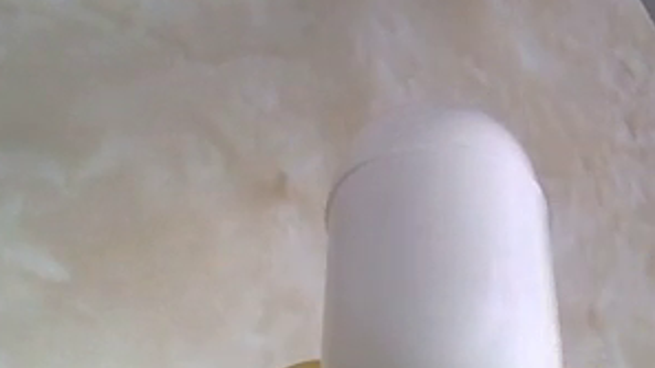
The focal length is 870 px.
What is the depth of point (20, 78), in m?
0.240
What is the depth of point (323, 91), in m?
0.326
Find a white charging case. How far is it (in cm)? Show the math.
Position in the image: (435, 302)
Endpoints: (325, 322), (559, 322)
Apparent size = 559 - 325 = 234 px
Real size: about 2.0 cm
Distance = focal length * real size / apparent size = 870 * 2.0 / 234 = 7.4 cm
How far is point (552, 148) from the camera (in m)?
0.427
